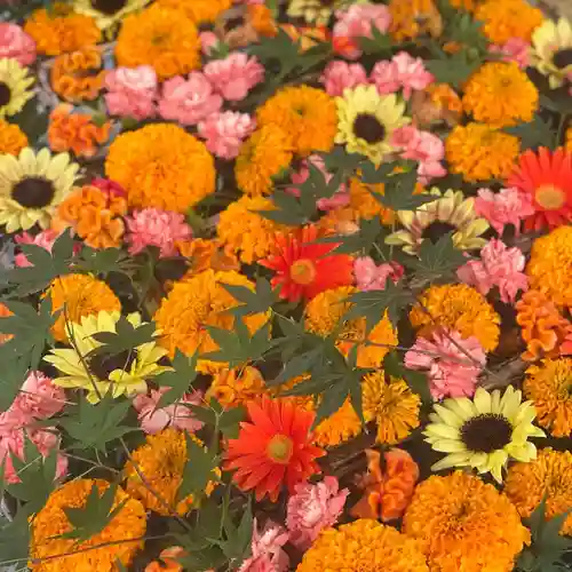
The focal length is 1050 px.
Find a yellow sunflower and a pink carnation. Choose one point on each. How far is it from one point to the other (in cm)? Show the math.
Yellow sunflower: pixel (368, 121), depth ≈ 86.2 cm
Pink carnation: pixel (447, 363), depth ≈ 72.2 cm
Offset across the image ≈ 19.3 cm
Depth offset = 86.2 − 72.2 = 14.0 cm
Total distance = √(offset across the image² + depth offset²) = √(19.3² + 14.0²) = 23.8 cm
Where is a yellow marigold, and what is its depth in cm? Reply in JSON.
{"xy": [201, 314], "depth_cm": 74.4}
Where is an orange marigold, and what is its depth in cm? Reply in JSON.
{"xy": [159, 41], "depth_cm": 89.9}
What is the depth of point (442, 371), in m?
0.721
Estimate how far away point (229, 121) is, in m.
0.853
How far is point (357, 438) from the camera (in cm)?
72.0
